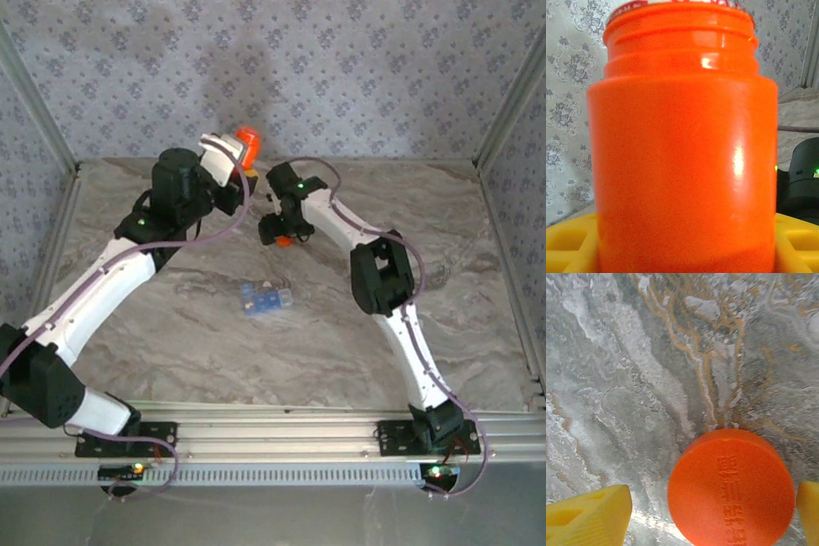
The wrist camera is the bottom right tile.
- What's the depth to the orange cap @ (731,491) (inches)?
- 3.3 inches
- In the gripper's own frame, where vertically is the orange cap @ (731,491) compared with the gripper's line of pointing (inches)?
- Up 0.4 inches
